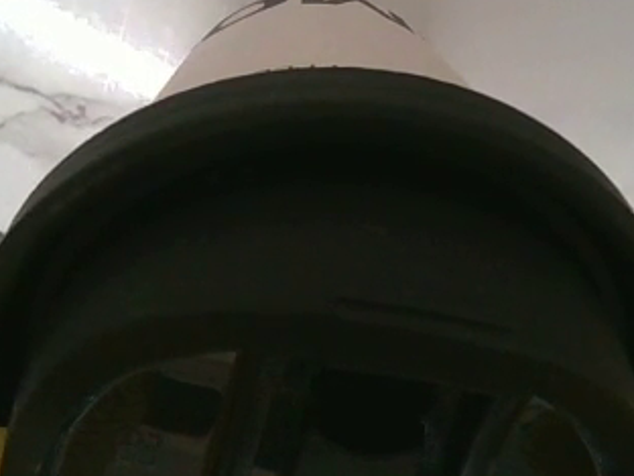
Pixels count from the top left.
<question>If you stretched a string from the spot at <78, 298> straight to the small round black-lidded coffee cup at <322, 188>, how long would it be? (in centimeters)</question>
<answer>~2.5 centimeters</answer>
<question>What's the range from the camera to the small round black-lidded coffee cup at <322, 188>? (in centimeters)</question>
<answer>~7.6 centimeters</answer>
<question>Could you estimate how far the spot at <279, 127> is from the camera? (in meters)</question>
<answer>~0.075 meters</answer>
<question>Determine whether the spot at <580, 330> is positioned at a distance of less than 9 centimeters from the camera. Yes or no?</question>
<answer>yes</answer>
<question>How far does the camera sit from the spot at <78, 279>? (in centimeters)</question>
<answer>~7.9 centimeters</answer>
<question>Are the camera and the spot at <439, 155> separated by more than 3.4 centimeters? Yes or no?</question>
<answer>yes</answer>
